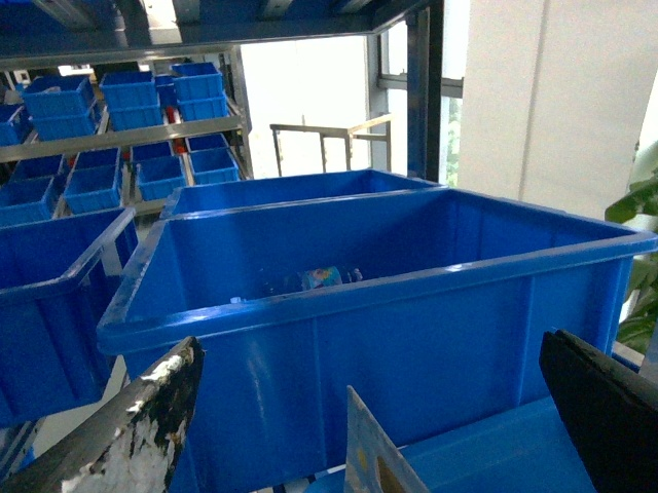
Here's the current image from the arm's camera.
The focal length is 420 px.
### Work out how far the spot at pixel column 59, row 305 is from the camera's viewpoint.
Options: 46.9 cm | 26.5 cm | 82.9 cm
46.9 cm

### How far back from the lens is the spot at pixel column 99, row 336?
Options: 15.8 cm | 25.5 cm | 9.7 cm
25.5 cm

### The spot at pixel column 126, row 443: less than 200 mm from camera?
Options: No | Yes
Yes

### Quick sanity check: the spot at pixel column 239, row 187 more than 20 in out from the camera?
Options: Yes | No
Yes

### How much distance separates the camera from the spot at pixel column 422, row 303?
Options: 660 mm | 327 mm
327 mm

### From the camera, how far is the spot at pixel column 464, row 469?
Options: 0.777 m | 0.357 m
0.357 m

